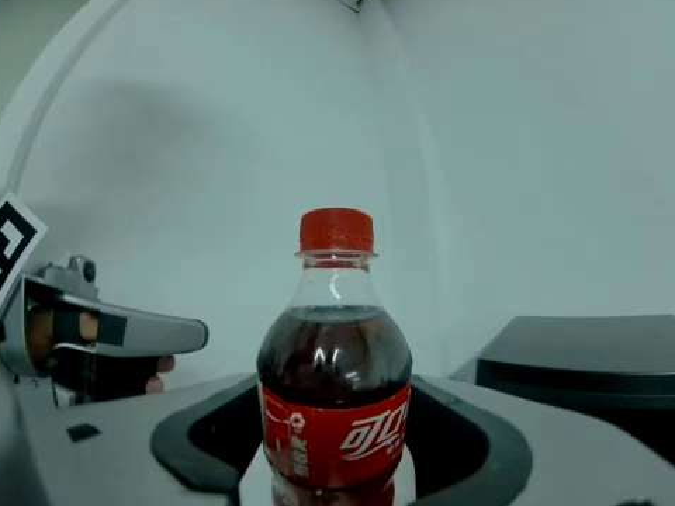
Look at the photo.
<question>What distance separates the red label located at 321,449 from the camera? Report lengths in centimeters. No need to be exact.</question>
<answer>5 cm</answer>
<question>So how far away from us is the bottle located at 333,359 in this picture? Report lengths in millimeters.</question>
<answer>59 mm</answer>
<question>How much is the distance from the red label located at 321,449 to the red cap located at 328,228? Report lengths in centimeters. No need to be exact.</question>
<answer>7 cm</answer>
